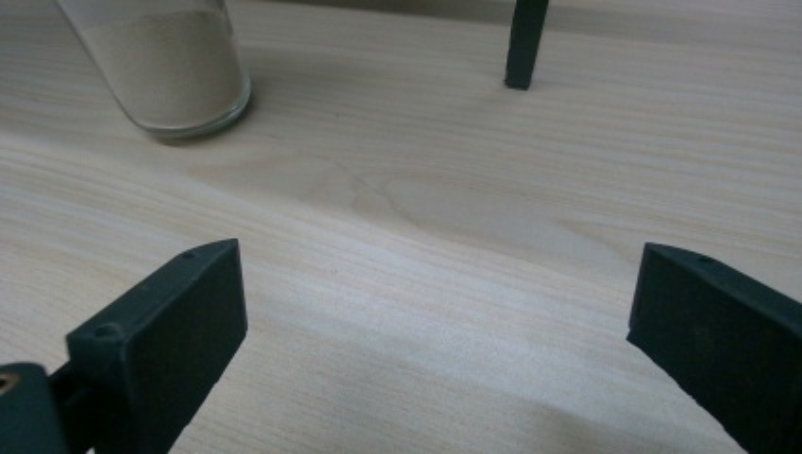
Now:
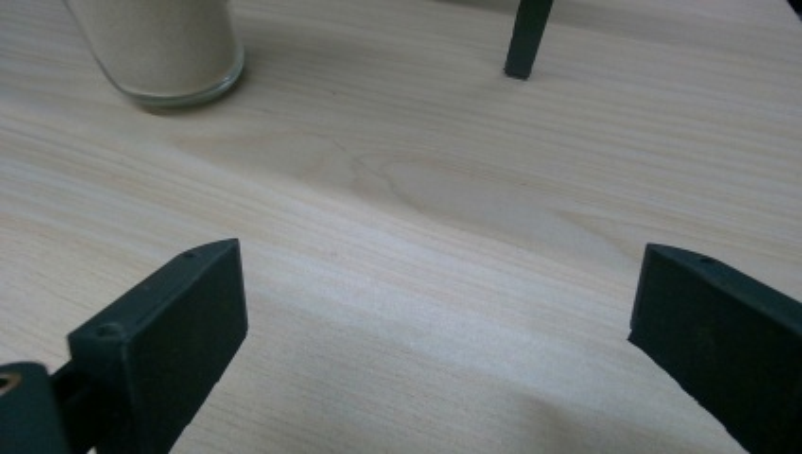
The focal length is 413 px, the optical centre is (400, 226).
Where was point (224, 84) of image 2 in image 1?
[232, 113]
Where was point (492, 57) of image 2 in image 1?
[492, 70]
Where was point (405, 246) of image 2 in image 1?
[404, 262]
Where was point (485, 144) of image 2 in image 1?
[484, 157]
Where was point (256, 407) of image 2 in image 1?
[257, 423]
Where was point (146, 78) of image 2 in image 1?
[159, 113]
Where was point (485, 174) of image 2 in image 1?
[484, 187]
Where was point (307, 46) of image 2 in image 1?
[312, 71]
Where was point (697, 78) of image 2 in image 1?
[705, 76]
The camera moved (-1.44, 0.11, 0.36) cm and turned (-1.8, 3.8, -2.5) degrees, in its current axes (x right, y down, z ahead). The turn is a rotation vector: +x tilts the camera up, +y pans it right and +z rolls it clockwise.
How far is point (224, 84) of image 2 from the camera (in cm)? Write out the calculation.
Same point in image 1: (232, 113)
Lens distortion: small
Corrected for the turn = (232, 113) rotated by (1.8, -3.8, 2.5) degrees = (203, 87)
Disparity in x = 203 − 224 = -21 px
Pixels from centre = 203 − 400 = -197 px
Depth = (focal length × move right − pixels from centre × move ahead) / disparity = (413 × (-1.44) − (-197) × 0.36) / (-21) = (-594.72 − (-70.92)) / (-21) = -523.8 / (-21) = 24.9 cm
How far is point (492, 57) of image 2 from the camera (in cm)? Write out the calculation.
Same point in image 1: (492, 70)
Lens distortion: small
Corrected for the turn = (492, 70) rotated by (1.8, -3.8, 2.5) degrees = (472, 61)
Disparity in x = 472 − 492 = -20 px
Pixels from centre = 472 − 400 = 72 px
Depth = (focal length × move right − pixels from centre × move ahead) / disparity = (413 × (-1.44) − 72 × 0.36) / (-20) = (-594.72 − 25.92) / (-20) = -620.64 / (-20) = 31.0 cm
